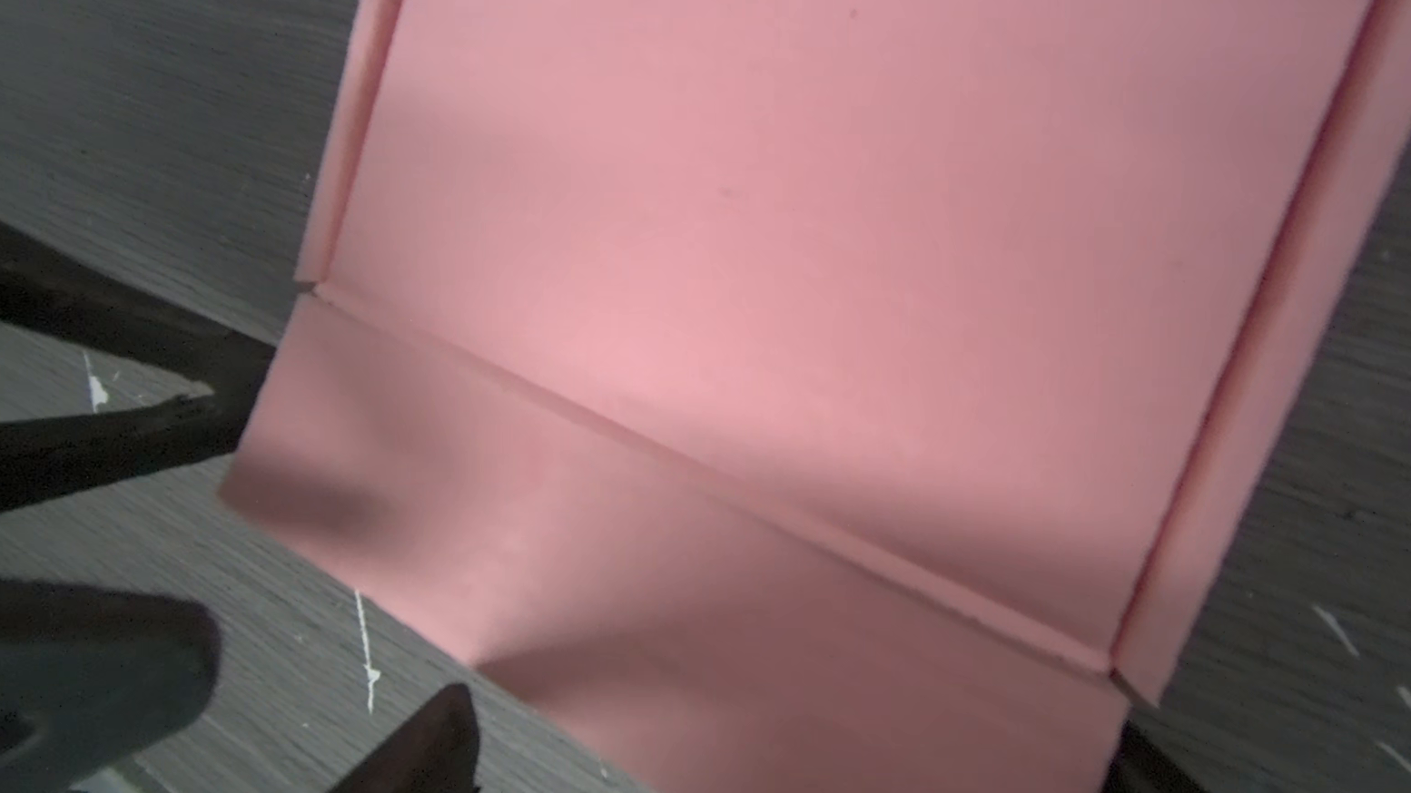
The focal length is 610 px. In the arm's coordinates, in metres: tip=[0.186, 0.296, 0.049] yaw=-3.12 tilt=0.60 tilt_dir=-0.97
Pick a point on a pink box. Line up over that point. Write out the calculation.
Pink box: at (861, 152)
Going straight down, the gripper lands at: (758, 713)
Error right in the picture: about 0.018 m
Error up in the picture: about 0.079 m
Picture right, in the arm's axes = (cos(yaw), sin(yaw)) = (cos(-3.12), sin(-3.12)) = (-1.000, -0.022)
Picture up, in the arm's axes = (-sin(yaw), cos(yaw)) = (0.022, -1.000)
Move = error right * picture right + error up * picture up = 0.018 * (-1.000, -0.022) + 0.079 * (0.022, -1.000) = (-0.016, -0.079) m
New position = tip + move = (0.186, 0.296) + (-0.016, -0.079) = (0.170, 0.217) m
Length of the move = sqrt((-0.016)^2 + (-0.079)^2) = 0.081 m
Lined up before moving (within 0.02 m)? 0.081 >= 0.02, so no
